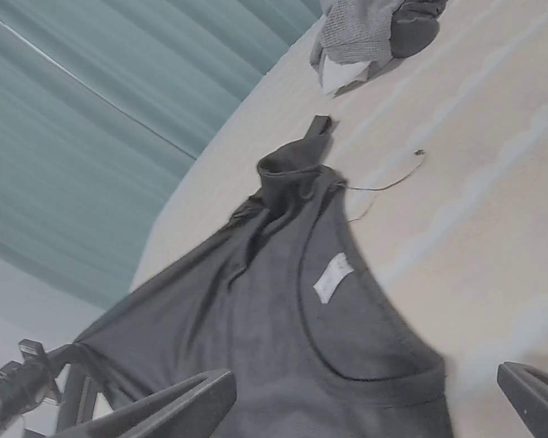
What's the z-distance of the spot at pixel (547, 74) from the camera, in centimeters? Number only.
11.6
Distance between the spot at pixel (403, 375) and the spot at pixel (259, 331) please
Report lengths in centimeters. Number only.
14.0
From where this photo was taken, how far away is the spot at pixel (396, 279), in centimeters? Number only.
14.9
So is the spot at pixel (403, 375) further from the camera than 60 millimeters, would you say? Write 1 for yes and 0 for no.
1
